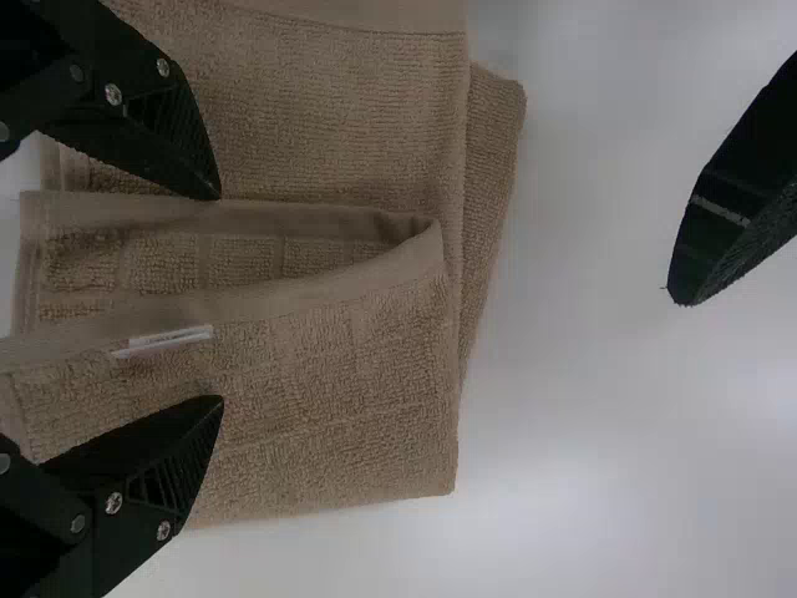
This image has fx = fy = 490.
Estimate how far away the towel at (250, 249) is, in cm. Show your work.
Actual span ≈ 20.7 cm
Edge pixels: (23, 212), (486, 289)
Span in pixels = √((486 - 23)² + (289 - 212)²) = 469 px
Distance from the camera = focal length · actual span / span in pixels = 490 · 20.7 / 469 = 21.6 cm
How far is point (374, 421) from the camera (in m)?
0.232
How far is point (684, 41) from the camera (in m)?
0.301
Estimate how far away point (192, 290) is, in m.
0.204
